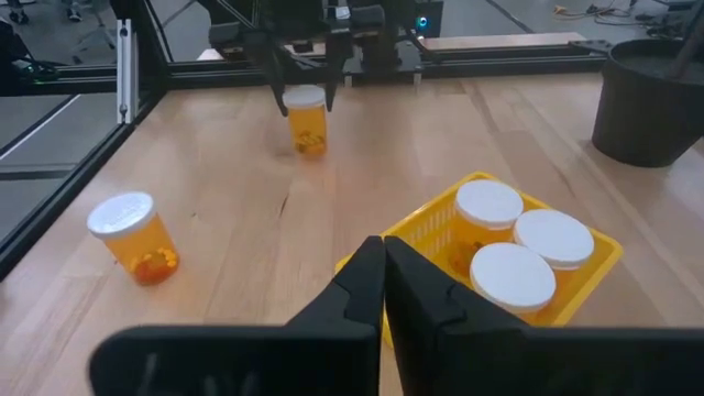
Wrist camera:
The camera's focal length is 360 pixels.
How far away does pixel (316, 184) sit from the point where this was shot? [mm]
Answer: 385
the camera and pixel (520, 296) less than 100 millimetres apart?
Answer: no
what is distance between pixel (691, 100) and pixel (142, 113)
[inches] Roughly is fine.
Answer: 25
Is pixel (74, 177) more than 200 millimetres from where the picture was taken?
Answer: yes
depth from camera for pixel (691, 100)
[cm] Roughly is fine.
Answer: 31
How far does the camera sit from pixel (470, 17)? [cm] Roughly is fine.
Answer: 344
